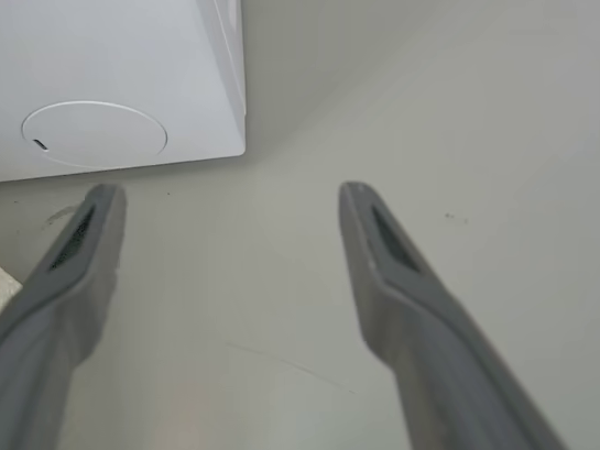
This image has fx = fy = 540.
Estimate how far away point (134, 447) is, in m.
0.410
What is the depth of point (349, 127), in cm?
49.7
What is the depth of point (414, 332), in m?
0.077
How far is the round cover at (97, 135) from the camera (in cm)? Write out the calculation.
True span: about 11.4 cm
Endpoints: (21, 135), (165, 135)
Span in the image = 165 - 21 = 144 px
Distance = focal length * true span / span in the image = 540 * 11.4 / 144 = 42.8 cm
